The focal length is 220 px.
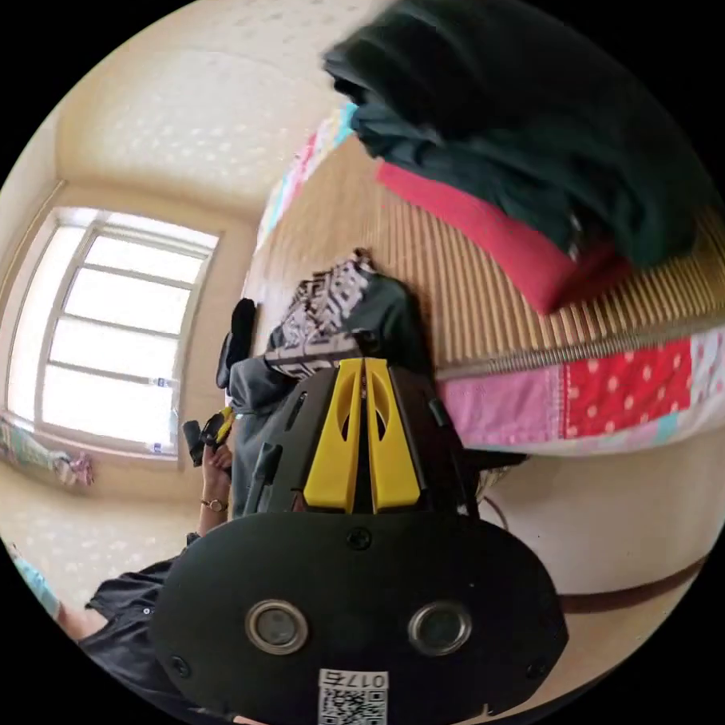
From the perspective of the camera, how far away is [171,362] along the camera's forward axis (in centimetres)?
144.9

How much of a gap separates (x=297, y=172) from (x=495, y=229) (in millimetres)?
1433

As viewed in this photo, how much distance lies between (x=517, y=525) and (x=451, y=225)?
37.37 inches

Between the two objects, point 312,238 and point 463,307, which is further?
point 312,238

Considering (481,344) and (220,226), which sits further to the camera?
(220,226)

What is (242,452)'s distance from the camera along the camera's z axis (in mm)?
347

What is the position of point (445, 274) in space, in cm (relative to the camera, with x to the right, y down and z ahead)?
(8.6, -9.2, 21.3)

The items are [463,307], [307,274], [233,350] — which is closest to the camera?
[463,307]

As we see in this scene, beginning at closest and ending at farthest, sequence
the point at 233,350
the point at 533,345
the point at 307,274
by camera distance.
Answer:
the point at 533,345
the point at 307,274
the point at 233,350

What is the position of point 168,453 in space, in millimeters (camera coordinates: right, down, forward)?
(-1475, 683, 1227)

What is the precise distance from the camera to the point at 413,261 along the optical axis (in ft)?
0.827

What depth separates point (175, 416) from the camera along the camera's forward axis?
52.43 inches

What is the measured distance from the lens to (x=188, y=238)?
155.9cm

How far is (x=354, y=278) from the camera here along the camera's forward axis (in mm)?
318

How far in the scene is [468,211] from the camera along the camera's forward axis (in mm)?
148

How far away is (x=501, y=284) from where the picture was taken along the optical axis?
6.53 inches

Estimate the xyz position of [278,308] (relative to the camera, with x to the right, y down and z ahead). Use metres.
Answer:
(-0.252, -0.162, 0.629)

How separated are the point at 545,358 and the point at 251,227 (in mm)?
2492

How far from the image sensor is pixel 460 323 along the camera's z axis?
0.190 metres

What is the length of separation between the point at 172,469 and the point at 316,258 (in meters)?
1.810

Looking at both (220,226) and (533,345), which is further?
(220,226)

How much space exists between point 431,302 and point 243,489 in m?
0.428

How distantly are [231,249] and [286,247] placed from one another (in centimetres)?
149.3
